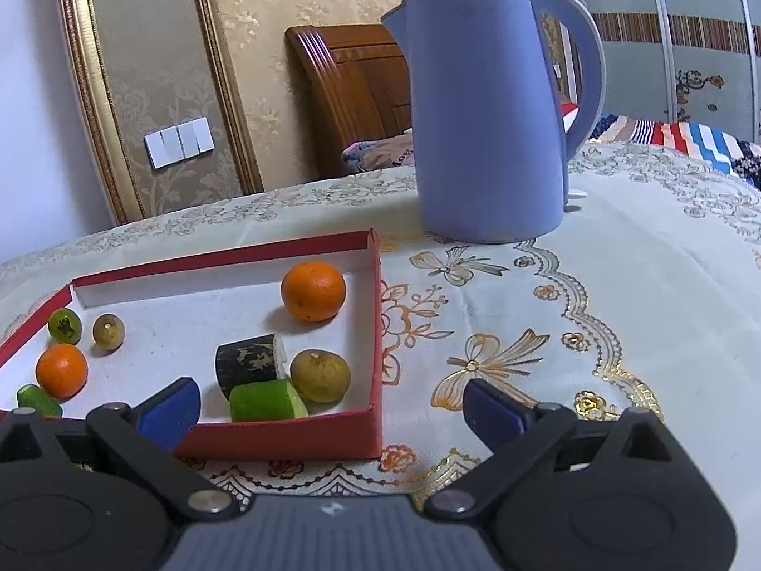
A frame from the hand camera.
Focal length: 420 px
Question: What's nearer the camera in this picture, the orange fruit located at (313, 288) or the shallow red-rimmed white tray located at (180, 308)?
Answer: orange fruit

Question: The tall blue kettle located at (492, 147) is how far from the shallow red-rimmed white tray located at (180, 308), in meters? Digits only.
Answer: 0.297

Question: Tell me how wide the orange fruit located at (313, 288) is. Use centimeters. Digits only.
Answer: 4.3

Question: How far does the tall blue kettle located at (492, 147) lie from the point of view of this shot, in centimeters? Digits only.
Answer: 31.3

